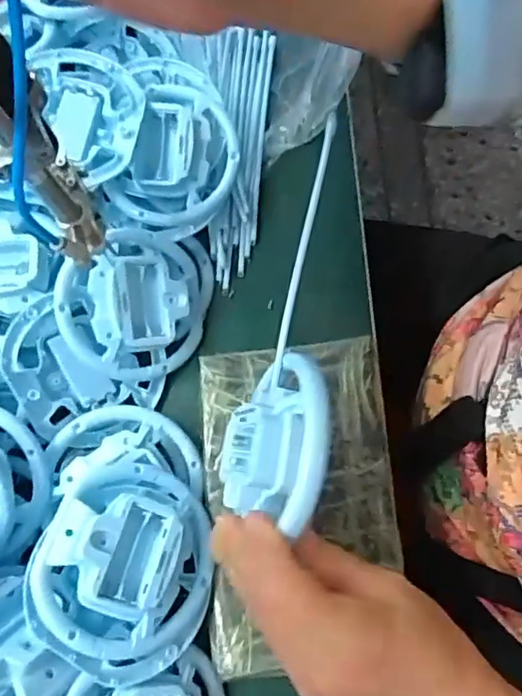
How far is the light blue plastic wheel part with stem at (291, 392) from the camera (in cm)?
33.5
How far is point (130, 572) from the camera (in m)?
0.32
